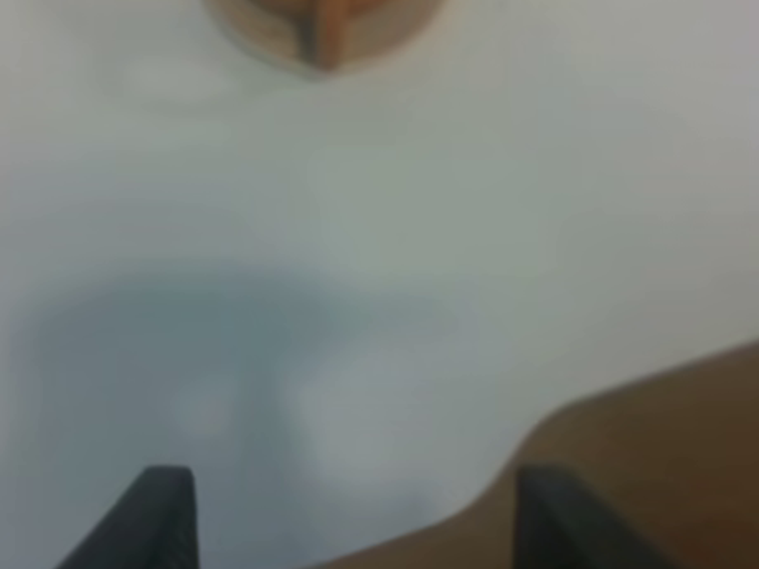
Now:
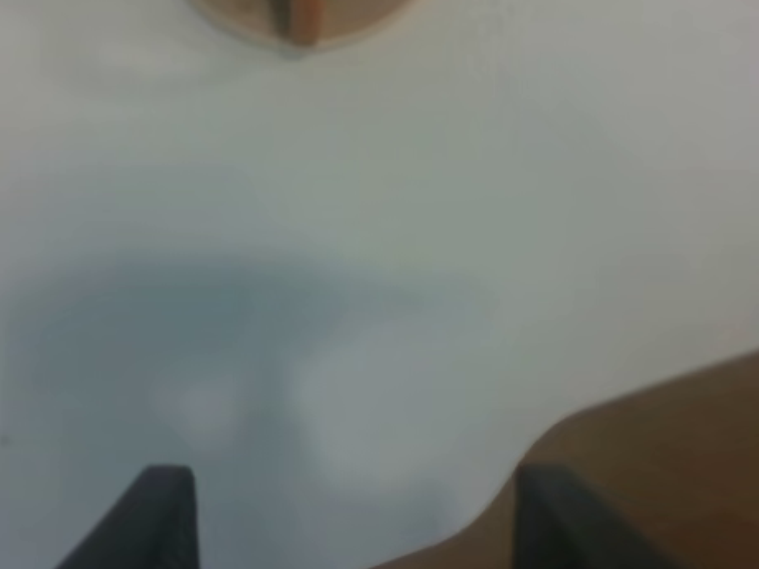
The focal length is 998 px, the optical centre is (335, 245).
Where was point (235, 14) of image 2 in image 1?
[263, 40]
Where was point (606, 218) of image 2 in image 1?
[602, 230]
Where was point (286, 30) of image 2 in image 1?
[310, 55]
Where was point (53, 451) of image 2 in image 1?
[96, 436]
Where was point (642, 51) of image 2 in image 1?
[638, 77]
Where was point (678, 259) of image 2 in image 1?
[669, 269]
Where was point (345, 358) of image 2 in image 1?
[361, 356]
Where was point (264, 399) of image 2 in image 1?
[287, 392]
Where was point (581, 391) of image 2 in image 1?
[577, 389]
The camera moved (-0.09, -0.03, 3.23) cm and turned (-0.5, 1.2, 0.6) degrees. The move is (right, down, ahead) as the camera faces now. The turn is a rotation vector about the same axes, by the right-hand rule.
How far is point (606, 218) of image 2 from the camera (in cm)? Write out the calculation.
Same point in image 1: (602, 230)
Lens distortion: small
Corrected for the turn = (602, 230) rotated by (0.5, -1.2, -0.6) degrees = (580, 219)
Parallax in x = 580 − 606 = -26 px
Pixels from centre = 580 − 335 = 245 px
Depth = (focal length × move right − pixels from centre × move ahead) ÷ parallax = (998 × (-0.09) − 245 × 3.23) ÷ (-26) = (-89.82 − 791.35) ÷ (-26) = -881.17 ÷ (-26) = 33.9 cm
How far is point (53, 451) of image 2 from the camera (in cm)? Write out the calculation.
Same point in image 1: (96, 436)
Lens distortion: small
Corrected for the turn = (96, 436) rotated by (0.5, -1.2, -0.6) degrees = (76, 431)
Parallax in x = 76 − 53 = 23 px
Pixels from centre = 76 − 335 = -259 px
Depth = (focal length × move right − pixels from centre × move ahead) ÷ parallax = (998 × (-0.09) − (-259) × 3.23) ÷ 23 = (-89.82 − (-836.57)) ÷ 23 = 746.75 ÷ 23 = 32.5 cm
